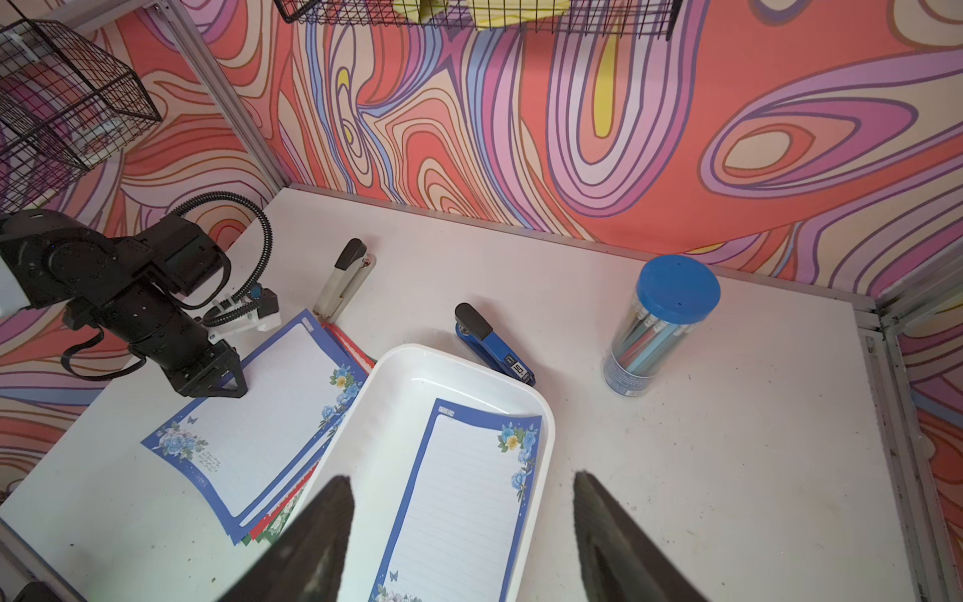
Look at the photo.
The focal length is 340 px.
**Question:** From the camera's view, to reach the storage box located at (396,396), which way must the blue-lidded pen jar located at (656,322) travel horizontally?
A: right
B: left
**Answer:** B

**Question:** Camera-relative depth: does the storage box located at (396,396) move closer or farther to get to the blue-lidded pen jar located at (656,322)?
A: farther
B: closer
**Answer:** B

